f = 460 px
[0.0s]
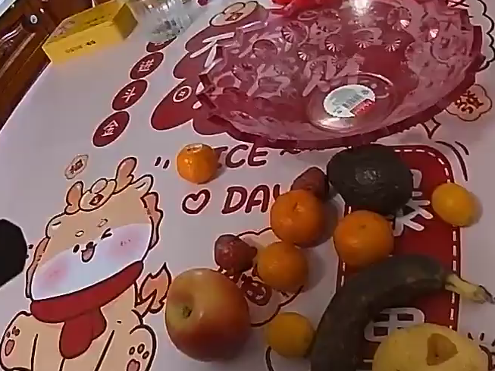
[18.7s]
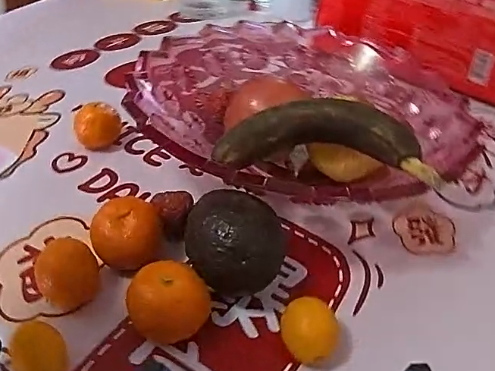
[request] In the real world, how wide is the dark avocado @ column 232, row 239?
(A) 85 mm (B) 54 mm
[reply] B
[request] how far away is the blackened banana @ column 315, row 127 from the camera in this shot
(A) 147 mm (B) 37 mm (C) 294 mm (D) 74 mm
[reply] C
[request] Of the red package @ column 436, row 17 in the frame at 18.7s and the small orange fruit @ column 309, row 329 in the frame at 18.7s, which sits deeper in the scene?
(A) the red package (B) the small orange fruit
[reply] A
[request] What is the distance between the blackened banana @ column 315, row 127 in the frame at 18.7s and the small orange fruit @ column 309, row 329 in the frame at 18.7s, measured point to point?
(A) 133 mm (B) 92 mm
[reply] A
